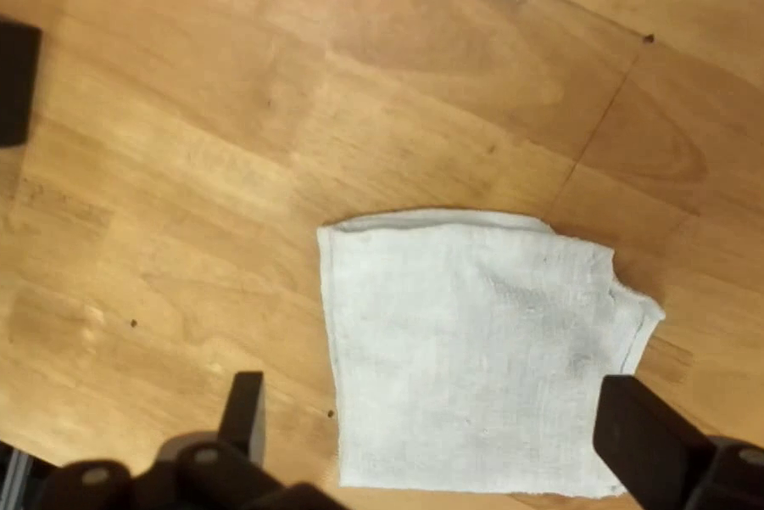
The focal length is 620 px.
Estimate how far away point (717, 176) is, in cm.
37.4
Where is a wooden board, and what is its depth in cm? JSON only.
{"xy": [254, 120], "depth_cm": 40.0}
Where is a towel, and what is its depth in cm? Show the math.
Position in the image: (484, 319)
Opposite edges: (329, 344), (639, 358)
Span in pixels = √((639 - 329)² + (358 - 344)²) = 310 px
True span ≈ 20.5 cm
Depth = focal length · true span / span in pixels = 620 · 20.5 / 310 = 41.0 cm
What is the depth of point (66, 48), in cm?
40.1
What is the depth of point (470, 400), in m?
0.430
